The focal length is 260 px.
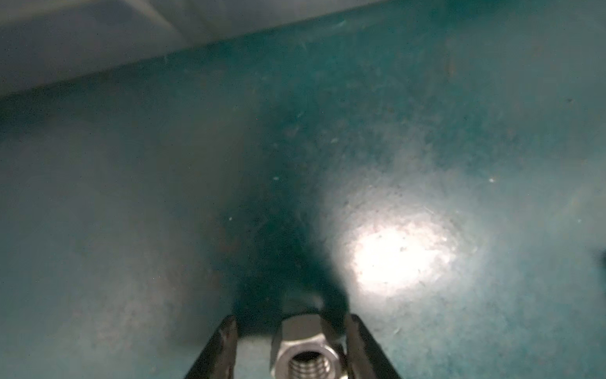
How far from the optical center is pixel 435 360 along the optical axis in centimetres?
10.6

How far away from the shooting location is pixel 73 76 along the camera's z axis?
74mm

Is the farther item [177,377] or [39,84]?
[177,377]

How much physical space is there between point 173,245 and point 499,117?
0.114 meters

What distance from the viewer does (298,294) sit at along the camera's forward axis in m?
0.096

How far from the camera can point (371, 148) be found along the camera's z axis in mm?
85

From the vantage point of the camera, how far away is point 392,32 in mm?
78

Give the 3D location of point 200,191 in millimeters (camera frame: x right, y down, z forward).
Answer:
(-34, 0, 85)

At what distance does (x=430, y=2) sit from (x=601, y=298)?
119 millimetres

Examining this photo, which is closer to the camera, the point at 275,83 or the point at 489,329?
the point at 275,83

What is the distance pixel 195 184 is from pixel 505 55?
10.3 centimetres

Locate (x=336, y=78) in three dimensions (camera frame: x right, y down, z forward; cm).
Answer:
(1.0, -3.2, 8.0)

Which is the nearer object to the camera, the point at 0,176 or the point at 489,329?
the point at 0,176

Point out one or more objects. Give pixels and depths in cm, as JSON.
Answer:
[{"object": "silver hex nut", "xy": [304, 360], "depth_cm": 9.7}]

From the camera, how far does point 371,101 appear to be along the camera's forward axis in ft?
0.270

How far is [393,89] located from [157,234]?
89 millimetres

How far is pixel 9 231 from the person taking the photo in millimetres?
83

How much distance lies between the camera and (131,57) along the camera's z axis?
2.89 inches
